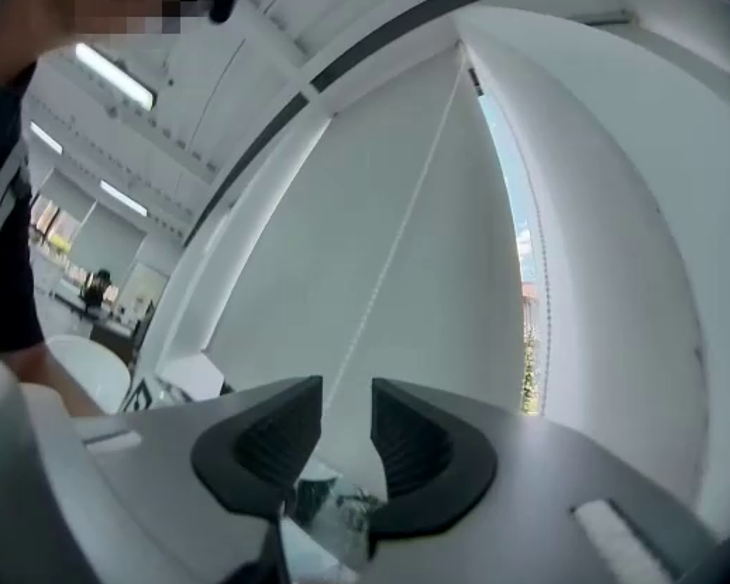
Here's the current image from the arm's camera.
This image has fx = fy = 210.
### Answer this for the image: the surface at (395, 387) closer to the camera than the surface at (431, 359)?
yes

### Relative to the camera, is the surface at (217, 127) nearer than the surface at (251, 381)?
no

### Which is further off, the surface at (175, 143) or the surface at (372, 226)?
The more distant is the surface at (175, 143).

